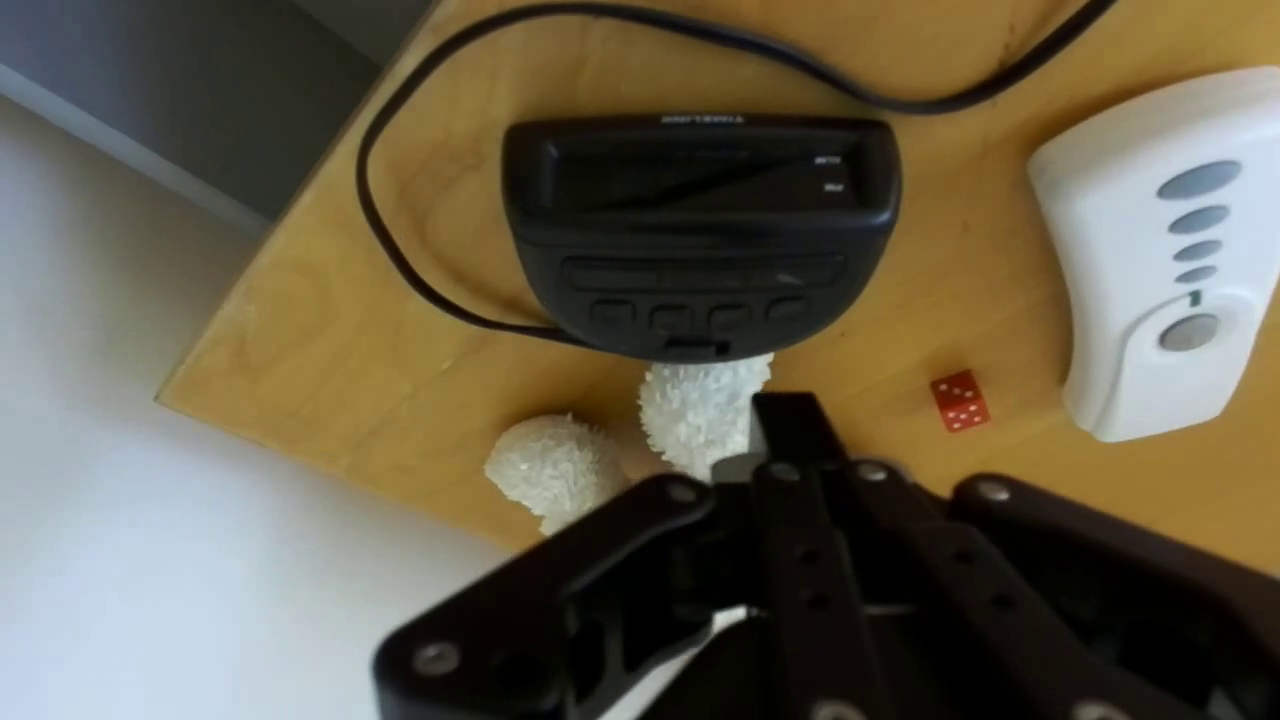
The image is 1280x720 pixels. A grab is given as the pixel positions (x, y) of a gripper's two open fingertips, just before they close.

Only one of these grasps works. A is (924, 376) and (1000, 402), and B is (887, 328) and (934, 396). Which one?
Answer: A

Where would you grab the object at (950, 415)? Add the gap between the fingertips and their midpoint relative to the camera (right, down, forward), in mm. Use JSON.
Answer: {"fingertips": [[905, 408], [1009, 379]], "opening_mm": 38, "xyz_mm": [118, 12, 277]}

